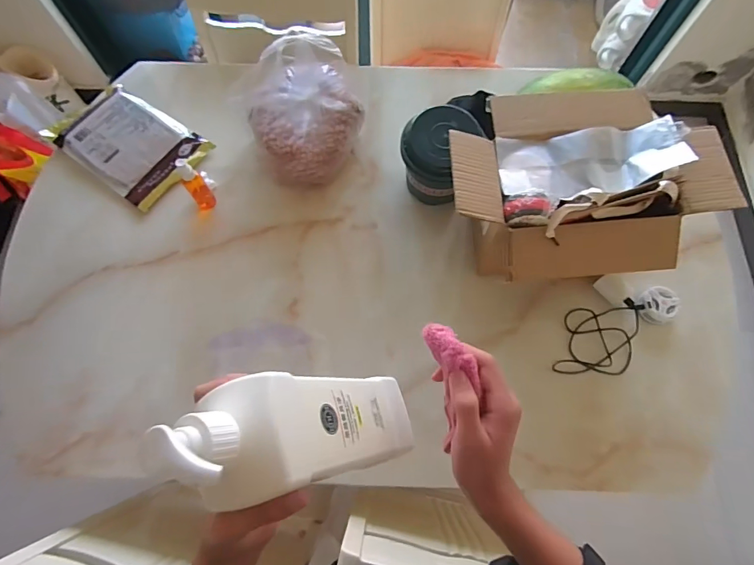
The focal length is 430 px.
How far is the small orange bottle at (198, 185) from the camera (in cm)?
76.0
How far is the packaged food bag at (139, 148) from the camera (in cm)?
86.5
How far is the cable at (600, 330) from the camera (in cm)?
72.7
